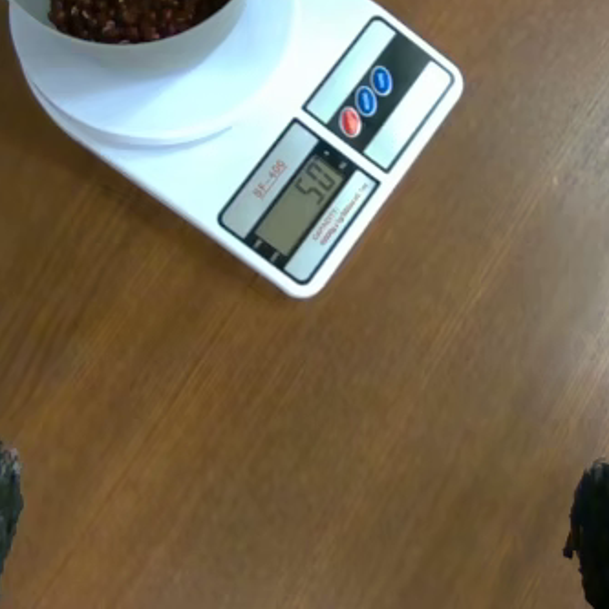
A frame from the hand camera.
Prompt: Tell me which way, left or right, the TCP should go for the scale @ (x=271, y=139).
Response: left

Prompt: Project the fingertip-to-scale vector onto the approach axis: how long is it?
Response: 230mm

